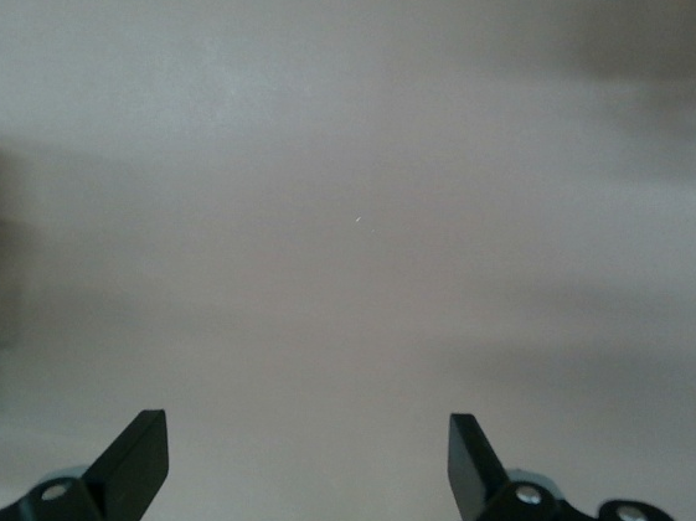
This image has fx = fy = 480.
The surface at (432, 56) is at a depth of 50.1 centimeters.
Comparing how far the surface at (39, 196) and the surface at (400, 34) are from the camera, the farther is the surface at (39, 196).
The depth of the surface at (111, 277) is 60.0 centimeters.
